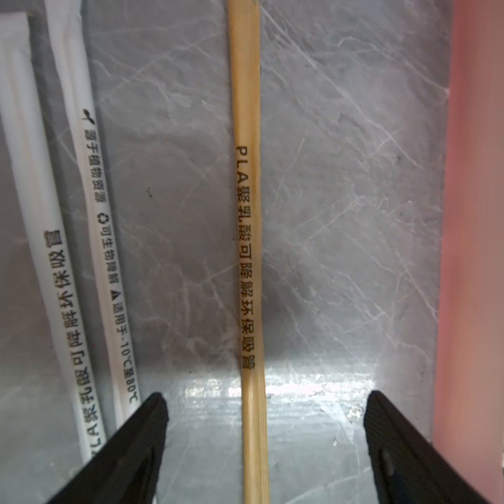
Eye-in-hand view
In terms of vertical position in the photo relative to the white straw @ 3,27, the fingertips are further down.
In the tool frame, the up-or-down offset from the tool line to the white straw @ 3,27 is 0.109m up.
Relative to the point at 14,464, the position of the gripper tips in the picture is higher.
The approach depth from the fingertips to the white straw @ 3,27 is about 0.064m.
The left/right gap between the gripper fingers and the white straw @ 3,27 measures 0.097m to the left.
